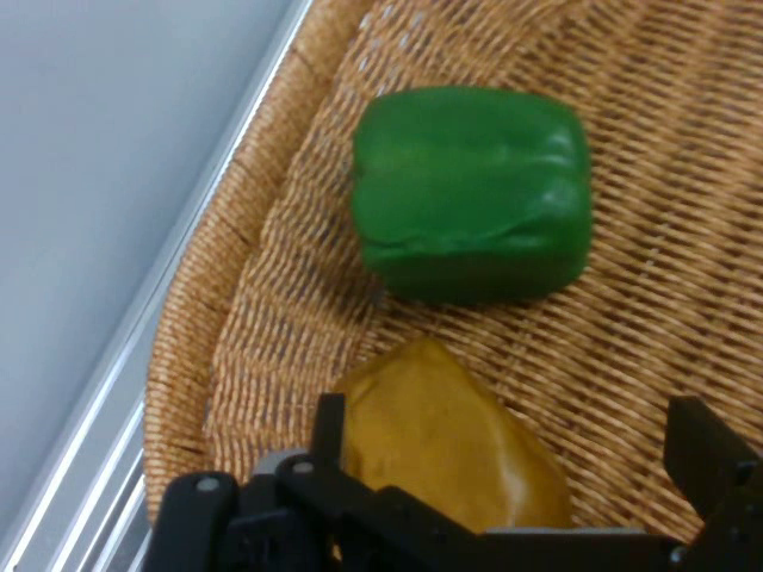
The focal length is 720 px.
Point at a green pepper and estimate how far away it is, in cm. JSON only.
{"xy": [470, 191], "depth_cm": 22.9}
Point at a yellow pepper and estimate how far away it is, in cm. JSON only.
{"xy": [447, 447], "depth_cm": 22.3}
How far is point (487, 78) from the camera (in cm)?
30.3
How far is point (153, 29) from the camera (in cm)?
36.1
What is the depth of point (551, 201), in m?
0.224
